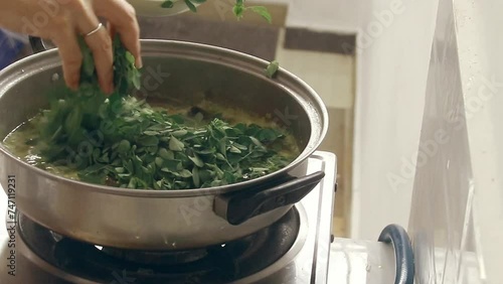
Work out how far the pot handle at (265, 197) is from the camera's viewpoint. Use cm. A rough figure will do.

Estimated at 88 cm.

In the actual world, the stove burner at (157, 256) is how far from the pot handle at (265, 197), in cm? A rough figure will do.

Looks like 14 cm.

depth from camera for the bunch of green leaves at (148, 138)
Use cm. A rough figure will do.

I'd estimate 99 cm.

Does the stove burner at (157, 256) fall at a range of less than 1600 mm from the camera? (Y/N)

Y

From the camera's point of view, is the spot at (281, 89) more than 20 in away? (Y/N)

Y

